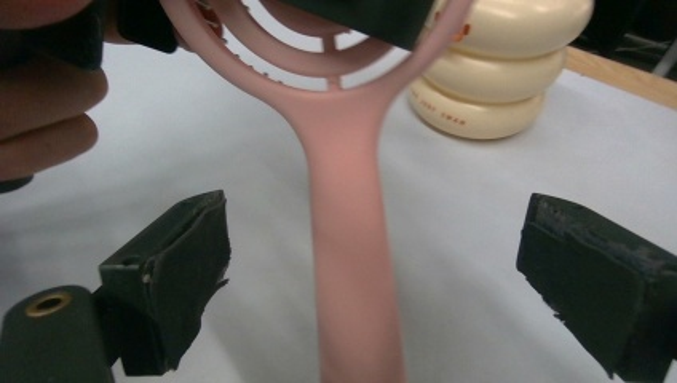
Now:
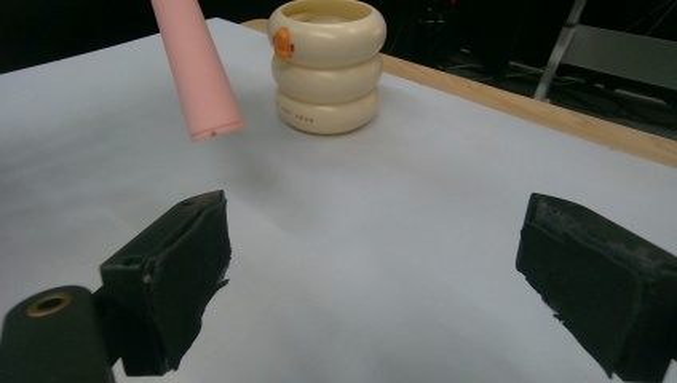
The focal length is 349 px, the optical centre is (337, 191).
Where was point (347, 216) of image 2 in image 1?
hidden
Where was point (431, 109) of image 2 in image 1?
[602, 112]
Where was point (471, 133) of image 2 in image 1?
[668, 152]
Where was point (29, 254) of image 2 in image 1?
hidden
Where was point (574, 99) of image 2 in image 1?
out of view
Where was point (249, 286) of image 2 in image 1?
[408, 356]
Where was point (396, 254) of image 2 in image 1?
hidden
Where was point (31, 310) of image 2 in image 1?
on the gripper
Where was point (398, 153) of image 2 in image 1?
[570, 175]
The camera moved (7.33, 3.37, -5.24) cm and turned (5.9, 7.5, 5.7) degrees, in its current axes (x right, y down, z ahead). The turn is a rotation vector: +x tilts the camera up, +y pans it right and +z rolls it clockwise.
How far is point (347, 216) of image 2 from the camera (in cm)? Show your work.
In image 1: hidden, so can't triangulate
Estimated depth ≈ 25.2 cm
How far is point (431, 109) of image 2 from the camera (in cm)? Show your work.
In image 1: (602, 112)
Lens distortion: small
Without the rotation = (602, 112) rotated by (-5.9, -7.5, -5.7) degrees = (526, 133)
Disparity in x = 526 - 431 = 95 px
Pixels from centre = 526 - 337 = 189 px
Depth = (focal length * move right - pixels from centre * move ahead) / disparity = (349 * 7.33 - 189 * (-5.24)) / 95 = (2558.17 - (-990.36)) / 95 = 3548.53 / 95 = 37.4 cm
